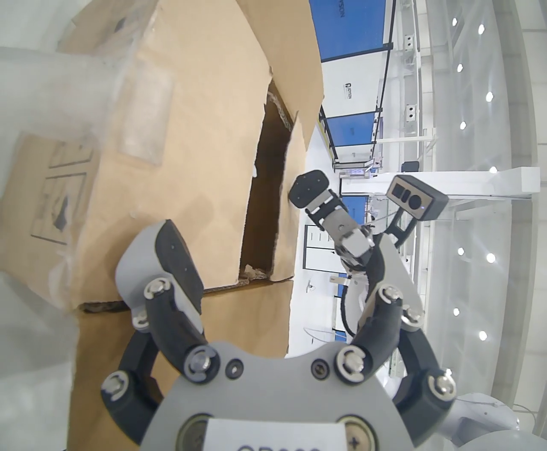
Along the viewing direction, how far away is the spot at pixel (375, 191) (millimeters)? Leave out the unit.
5273
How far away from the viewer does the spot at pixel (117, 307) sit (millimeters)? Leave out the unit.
96
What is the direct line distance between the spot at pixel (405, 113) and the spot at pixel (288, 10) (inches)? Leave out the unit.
242.4
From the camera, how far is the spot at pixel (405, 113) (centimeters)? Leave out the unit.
488.6
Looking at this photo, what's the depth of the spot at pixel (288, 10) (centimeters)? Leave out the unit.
21.6
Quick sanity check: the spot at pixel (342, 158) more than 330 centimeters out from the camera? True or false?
True.
